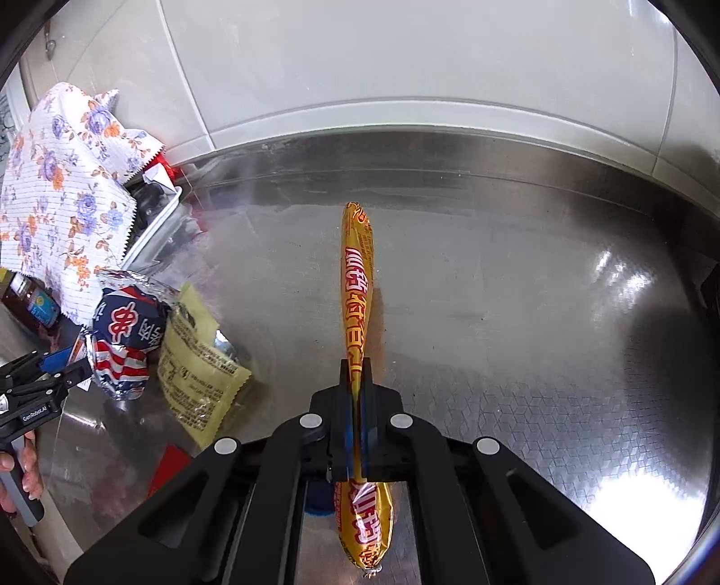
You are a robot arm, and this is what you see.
Operator: please estimate depth for the surface at (492,193)
Answer in a sentence.
Robot: It's roughly 9.3 in from the lens.
Operator: what is distance of the surface at (558,131) to the camera
Tell me briefly.
Robot: Approximately 7.4 in.
Operator: need distance the surface at (567,343) to the surface at (312,129)
Answer in a sentence.
Robot: They're about 12.4 in apart.
Operator: What's the depth of the surface at (567,343) in this frame? Tell me briefly.
Robot: About 5.5 in.
Operator: Which object has the greater depth, the surface at (170,209) or the surface at (431,106)? Answer in a sentence.
Robot: I'd go with the surface at (170,209).
Operator: From the camera's point of view, which is nearer: the surface at (550,159) or the surface at (312,129)? Answer in a sentence.
Robot: The surface at (550,159) is closer.
Operator: Distance, the surface at (558,131) to the surface at (431,106)? Answer in a sentence.
Robot: I'd say 5.3 in.
Operator: What distance is there between the surface at (170,209) and the surface at (492,193)? Tell me briefly.
Robot: About 16.1 in, straight-line.
